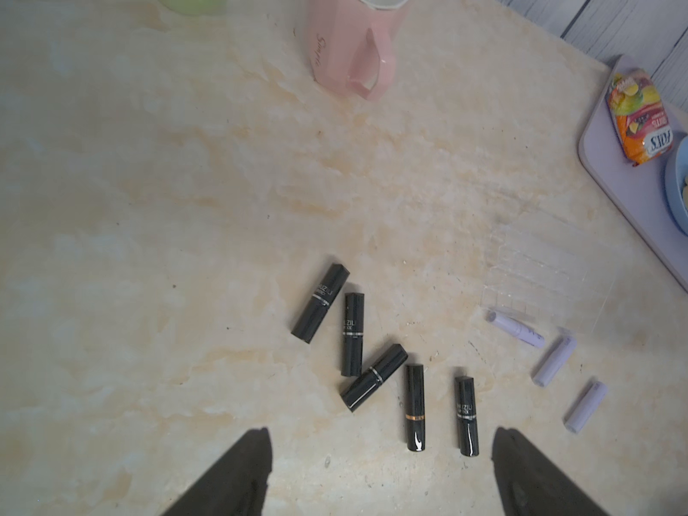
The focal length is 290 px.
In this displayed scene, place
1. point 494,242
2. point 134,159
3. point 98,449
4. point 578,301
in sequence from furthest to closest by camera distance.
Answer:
point 578,301 > point 494,242 > point 134,159 > point 98,449

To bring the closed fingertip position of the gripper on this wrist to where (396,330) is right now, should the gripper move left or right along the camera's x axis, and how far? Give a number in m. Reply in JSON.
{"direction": "right", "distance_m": 0.048}

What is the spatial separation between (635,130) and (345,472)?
63.0 cm

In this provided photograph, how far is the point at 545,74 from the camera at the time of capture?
434mm

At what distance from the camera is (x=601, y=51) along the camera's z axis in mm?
480

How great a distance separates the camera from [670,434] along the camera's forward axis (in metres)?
0.387

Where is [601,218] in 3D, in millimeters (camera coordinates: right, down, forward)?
(406, -58, 417)

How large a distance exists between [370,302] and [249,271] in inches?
4.72

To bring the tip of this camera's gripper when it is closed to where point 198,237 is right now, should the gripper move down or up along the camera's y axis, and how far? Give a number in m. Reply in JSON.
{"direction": "up", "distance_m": 0.071}

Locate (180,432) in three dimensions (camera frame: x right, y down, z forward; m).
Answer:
(-0.129, 0.131, 0.239)

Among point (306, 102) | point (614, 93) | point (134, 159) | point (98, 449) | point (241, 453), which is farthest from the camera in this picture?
point (614, 93)

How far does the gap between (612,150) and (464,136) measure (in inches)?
11.68

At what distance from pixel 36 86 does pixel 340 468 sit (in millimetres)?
386

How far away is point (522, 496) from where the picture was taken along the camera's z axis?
67mm

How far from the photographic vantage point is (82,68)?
0.882 feet

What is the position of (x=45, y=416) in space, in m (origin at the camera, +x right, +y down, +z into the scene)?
(-0.209, 0.105, 0.222)

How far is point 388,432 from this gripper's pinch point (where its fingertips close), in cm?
22.0

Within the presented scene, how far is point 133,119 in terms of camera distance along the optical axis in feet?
0.892

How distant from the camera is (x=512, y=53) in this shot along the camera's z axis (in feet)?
1.384

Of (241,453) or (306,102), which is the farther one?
(306,102)

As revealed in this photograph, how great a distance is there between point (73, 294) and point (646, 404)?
0.703 m

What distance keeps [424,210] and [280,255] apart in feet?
0.561

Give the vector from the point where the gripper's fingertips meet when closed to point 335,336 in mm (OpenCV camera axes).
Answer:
(-17, 18, 191)

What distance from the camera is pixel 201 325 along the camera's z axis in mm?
256

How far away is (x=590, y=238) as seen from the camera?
402 millimetres

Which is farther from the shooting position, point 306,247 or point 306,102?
point 306,102
